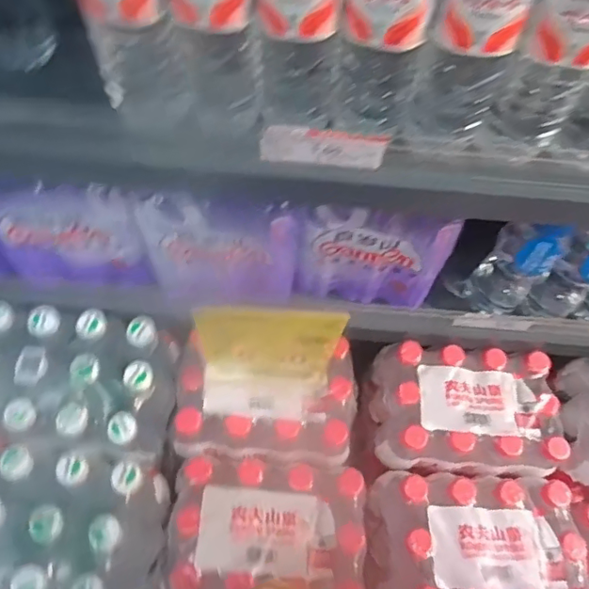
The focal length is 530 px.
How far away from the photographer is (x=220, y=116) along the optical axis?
1.416 feet

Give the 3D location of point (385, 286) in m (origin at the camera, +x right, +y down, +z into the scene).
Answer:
(0.118, -0.010, 0.689)

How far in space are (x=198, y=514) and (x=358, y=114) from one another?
1.522ft

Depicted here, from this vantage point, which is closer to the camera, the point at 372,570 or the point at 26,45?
the point at 26,45

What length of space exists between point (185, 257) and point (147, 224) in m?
0.072

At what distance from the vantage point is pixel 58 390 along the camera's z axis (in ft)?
2.197

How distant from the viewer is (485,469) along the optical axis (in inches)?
27.84

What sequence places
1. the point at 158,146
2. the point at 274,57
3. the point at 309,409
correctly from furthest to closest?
the point at 309,409 > the point at 158,146 > the point at 274,57

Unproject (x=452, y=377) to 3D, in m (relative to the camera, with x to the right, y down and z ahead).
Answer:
(0.211, 0.111, 0.708)

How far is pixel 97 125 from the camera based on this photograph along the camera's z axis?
0.463m

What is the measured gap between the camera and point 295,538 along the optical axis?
608 millimetres

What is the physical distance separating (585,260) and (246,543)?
505mm

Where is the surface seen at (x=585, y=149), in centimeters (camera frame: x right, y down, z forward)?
(25.2, -12.6, 45.8)

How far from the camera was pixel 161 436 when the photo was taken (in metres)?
0.697

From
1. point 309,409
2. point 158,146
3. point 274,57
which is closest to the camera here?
point 274,57

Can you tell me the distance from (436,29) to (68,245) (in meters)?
0.457

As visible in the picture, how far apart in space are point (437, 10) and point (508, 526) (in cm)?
56.1

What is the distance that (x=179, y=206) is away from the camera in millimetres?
553

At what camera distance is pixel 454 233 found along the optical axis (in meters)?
0.587

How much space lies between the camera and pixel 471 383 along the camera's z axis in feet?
2.319

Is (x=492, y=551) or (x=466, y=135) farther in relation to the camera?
(x=492, y=551)

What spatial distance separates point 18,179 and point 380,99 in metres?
0.364

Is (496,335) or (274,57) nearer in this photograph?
(274,57)
